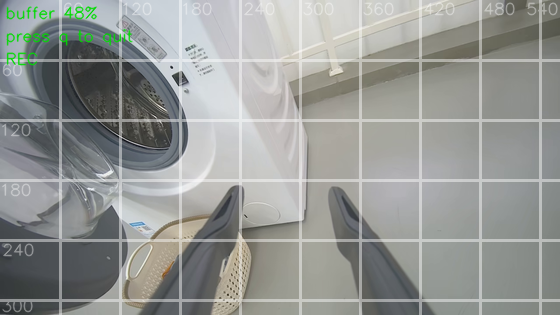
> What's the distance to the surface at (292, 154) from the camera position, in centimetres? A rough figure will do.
It's roughly 61 cm from the lens.
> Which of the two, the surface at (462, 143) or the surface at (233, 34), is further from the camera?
The surface at (462, 143) is further.
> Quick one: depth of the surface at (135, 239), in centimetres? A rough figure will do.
Estimated at 82 cm.
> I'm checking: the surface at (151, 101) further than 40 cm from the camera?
yes
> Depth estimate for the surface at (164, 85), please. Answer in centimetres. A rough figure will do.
It's about 38 cm away.
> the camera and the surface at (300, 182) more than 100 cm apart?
no
